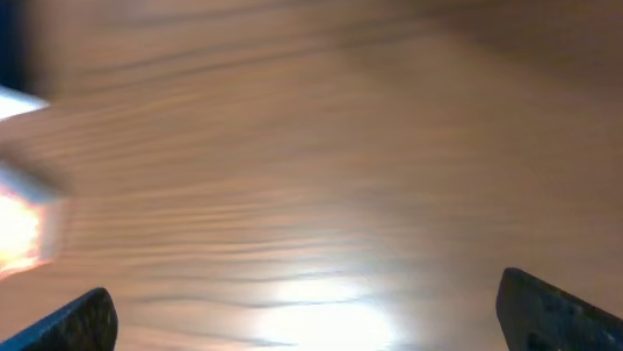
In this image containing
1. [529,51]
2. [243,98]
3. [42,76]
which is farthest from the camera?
[42,76]

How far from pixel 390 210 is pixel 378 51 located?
0.085m

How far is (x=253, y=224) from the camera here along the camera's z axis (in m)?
0.229

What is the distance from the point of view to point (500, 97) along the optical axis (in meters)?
0.187

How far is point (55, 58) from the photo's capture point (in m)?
0.255

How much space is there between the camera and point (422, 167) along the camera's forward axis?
0.200 meters

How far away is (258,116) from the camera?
222mm

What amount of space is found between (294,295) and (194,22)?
17.6 centimetres

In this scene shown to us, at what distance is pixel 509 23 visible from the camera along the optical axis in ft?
0.597

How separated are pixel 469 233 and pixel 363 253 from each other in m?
0.056

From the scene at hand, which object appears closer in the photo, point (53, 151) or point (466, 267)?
point (466, 267)

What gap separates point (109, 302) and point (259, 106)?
5.89 inches

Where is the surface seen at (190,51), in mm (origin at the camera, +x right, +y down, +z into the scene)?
(-75, -76, 229)

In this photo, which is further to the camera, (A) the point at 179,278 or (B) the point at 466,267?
(A) the point at 179,278

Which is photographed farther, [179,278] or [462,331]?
[179,278]

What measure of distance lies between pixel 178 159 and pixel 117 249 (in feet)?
0.273

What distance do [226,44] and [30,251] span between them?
0.214 meters

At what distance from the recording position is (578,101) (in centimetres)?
17.9

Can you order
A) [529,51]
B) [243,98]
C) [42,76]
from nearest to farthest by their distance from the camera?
[529,51], [243,98], [42,76]

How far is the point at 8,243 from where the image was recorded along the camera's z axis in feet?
0.870

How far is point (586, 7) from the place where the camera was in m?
0.174

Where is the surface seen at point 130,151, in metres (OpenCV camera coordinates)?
(-0.122, -0.016, 0.248)

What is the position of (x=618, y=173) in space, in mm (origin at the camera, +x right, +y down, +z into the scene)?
(141, -1, 178)
